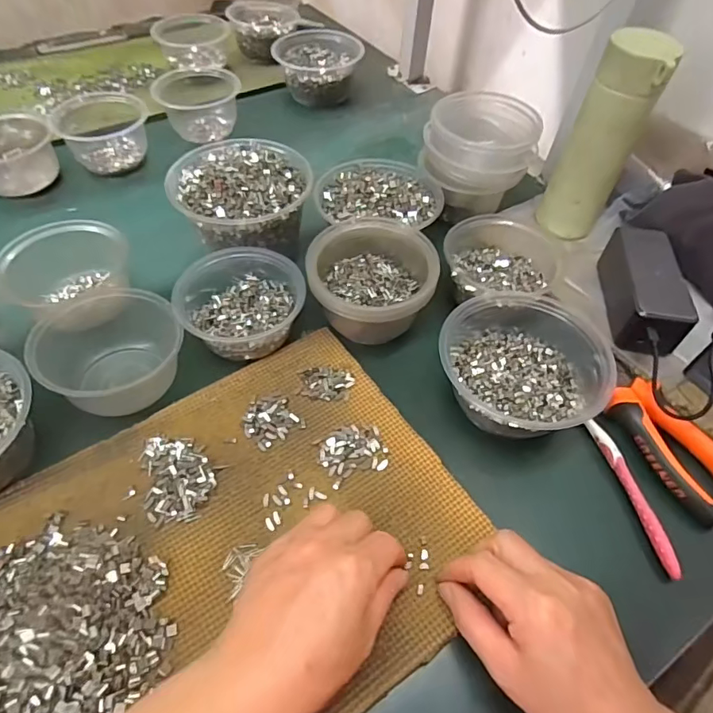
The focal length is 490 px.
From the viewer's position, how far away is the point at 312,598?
0.806 feet

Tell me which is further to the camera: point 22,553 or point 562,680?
point 22,553

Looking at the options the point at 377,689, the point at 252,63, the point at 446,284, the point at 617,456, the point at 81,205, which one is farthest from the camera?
the point at 252,63

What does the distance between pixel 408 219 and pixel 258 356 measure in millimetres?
208

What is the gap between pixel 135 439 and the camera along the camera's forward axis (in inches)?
15.60

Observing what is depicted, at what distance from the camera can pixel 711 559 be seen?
361mm

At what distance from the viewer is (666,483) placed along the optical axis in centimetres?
37.8

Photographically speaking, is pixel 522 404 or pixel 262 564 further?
pixel 522 404

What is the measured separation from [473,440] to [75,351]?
1.164ft

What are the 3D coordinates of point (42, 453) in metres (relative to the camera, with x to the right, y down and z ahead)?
(-0.257, 0.080, 0.398)

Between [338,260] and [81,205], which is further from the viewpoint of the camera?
[81,205]

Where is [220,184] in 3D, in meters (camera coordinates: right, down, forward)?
(-0.135, -0.170, 0.481)

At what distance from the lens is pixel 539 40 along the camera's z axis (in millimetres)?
674

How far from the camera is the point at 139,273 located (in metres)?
0.53

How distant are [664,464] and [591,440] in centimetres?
5.3

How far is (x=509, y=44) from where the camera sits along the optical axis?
0.72m

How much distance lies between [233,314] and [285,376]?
0.247 feet

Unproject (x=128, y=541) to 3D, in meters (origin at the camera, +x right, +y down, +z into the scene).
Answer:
(-0.161, 0.130, 0.342)

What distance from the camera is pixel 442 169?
1.726 feet

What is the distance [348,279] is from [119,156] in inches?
15.38

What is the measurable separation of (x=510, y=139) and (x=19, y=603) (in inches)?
23.13

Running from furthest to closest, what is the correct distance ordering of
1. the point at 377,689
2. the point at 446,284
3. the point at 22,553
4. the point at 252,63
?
the point at 252,63, the point at 446,284, the point at 22,553, the point at 377,689

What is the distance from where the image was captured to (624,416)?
1.337ft
